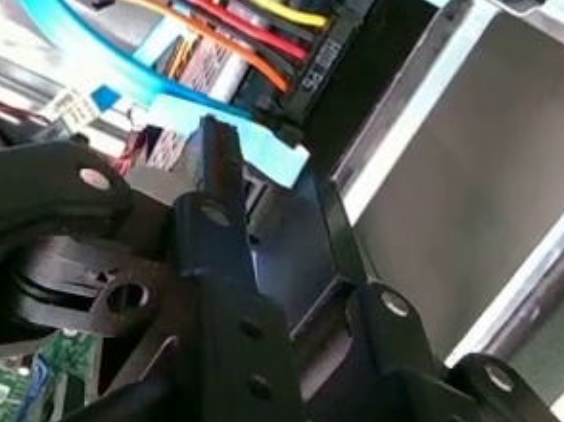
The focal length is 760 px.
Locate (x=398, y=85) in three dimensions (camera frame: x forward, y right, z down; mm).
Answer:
(170, 25, -27)

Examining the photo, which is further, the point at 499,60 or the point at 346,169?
the point at 499,60

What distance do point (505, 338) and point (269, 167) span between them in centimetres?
6.9

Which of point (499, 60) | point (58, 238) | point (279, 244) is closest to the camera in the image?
point (58, 238)

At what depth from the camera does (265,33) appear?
0.154 m

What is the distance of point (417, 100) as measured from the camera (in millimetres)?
169

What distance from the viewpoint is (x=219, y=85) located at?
6.83 inches

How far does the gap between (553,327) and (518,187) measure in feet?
0.205

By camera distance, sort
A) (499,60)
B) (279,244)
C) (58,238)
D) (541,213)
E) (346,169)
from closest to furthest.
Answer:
(58,238) < (279,244) < (346,169) < (541,213) < (499,60)

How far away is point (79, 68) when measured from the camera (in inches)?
12.15

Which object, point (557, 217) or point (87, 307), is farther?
point (557, 217)

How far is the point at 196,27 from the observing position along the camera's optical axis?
15.7 centimetres

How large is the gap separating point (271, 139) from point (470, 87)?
14.3 cm

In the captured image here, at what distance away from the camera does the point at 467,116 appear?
276 mm

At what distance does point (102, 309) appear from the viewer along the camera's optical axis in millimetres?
110

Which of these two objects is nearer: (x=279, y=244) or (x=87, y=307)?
(x=87, y=307)

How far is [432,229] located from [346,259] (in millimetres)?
138

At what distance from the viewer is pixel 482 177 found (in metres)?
0.250

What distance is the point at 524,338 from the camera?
17.8cm

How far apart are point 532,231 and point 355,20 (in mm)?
89

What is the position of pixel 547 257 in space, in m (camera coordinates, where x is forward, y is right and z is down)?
(0.176, 0.059, 0.011)

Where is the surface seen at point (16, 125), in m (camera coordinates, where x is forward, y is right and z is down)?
(0.267, -0.096, -0.031)

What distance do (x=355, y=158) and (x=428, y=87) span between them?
0.073ft
